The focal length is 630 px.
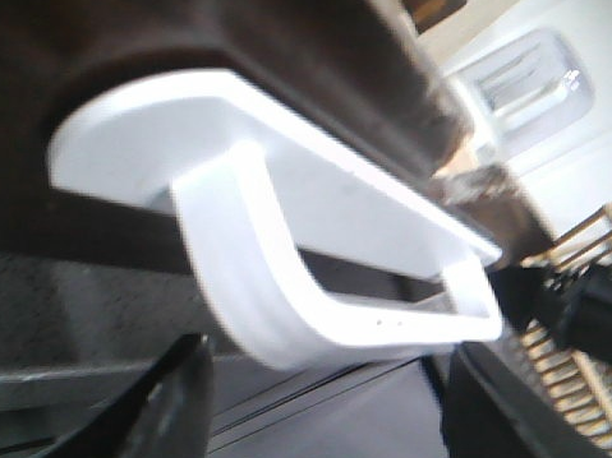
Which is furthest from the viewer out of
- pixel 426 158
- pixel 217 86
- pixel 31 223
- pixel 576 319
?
pixel 576 319

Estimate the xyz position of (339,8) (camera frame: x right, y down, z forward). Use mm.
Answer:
(4, -28, 78)

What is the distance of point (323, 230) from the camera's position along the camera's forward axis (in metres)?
0.142

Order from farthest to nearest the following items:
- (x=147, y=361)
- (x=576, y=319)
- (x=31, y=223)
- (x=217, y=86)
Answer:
(x=576, y=319) > (x=147, y=361) > (x=31, y=223) > (x=217, y=86)

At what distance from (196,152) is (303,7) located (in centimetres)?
2.6

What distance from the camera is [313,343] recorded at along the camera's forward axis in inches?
3.76

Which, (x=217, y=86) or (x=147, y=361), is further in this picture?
(x=147, y=361)

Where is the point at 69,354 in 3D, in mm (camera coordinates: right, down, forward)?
(-93, 49, 259)

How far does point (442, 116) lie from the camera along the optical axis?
11.9 centimetres

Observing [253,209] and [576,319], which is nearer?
[253,209]

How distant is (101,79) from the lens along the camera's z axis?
0.075m

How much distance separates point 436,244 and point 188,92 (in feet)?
0.419

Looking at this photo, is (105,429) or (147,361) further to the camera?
(147,361)

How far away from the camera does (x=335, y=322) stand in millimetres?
98

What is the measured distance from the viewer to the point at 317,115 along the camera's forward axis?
0.101m

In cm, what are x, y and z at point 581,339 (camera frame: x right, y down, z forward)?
(20.3, 8.2, 46.1)

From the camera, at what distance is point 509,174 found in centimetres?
17.9

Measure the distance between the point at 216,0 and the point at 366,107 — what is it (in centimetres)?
4.1

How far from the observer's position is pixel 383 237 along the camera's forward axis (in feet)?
0.545

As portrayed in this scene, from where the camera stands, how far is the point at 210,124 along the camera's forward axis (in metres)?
0.084

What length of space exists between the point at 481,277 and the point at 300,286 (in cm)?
14.6

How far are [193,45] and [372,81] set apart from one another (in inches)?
1.27

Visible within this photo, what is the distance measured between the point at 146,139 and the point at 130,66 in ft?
0.036
